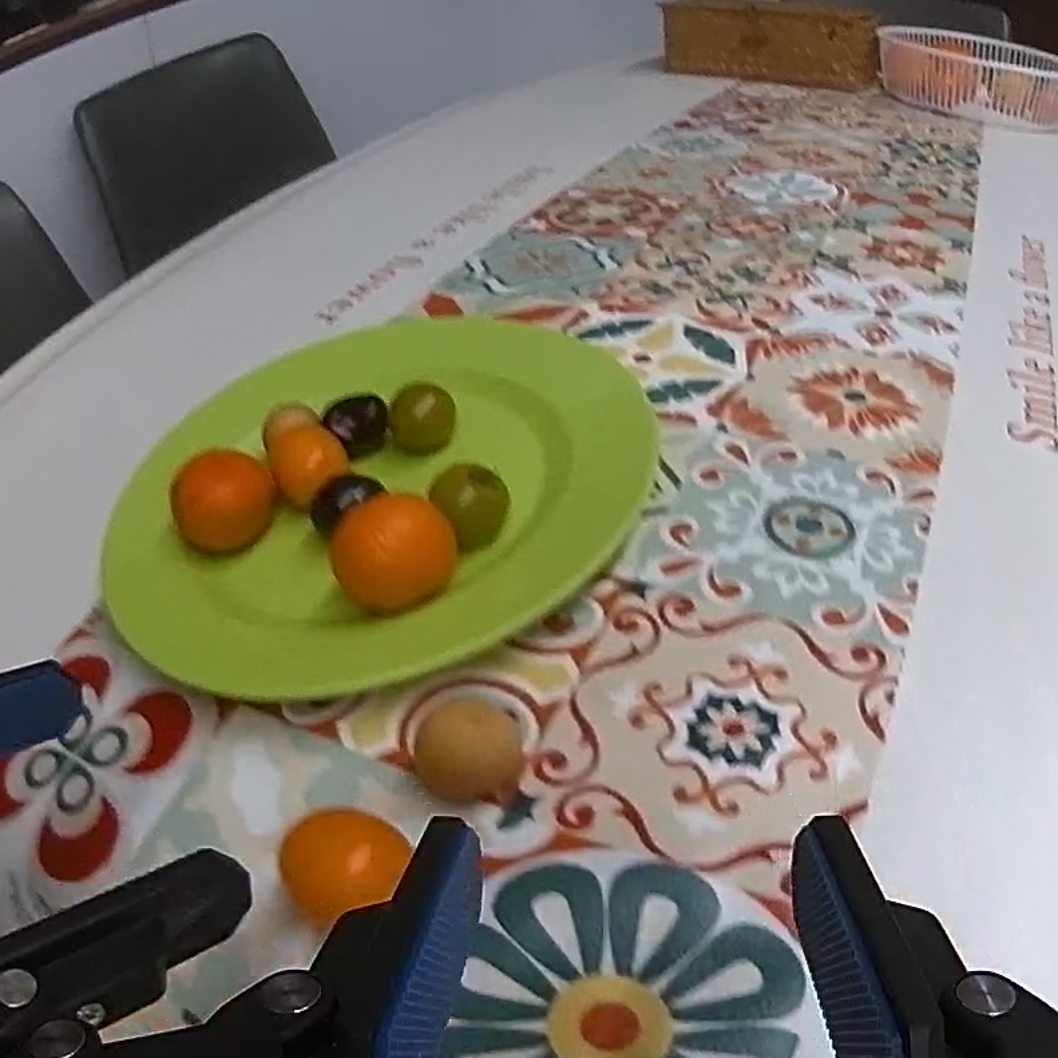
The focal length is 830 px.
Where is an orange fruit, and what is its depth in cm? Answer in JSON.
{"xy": [339, 859], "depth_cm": 18.1}
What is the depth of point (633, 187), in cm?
54.5
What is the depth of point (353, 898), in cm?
17.8
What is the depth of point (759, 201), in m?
0.52
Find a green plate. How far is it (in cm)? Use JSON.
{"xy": [570, 440], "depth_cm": 30.9}
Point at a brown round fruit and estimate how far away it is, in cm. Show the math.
Pixel: (467, 749)
Edges: (407, 735), (526, 762)
Size in the image = √((526 - 407)² + (762 - 735)²) = 122 px
True size ≈ 3.3 cm
Distance = focal length × true size / size in the image = 830 × 3.3 / 122 = 22.5 cm
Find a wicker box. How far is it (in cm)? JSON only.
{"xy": [764, 40], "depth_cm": 79.5}
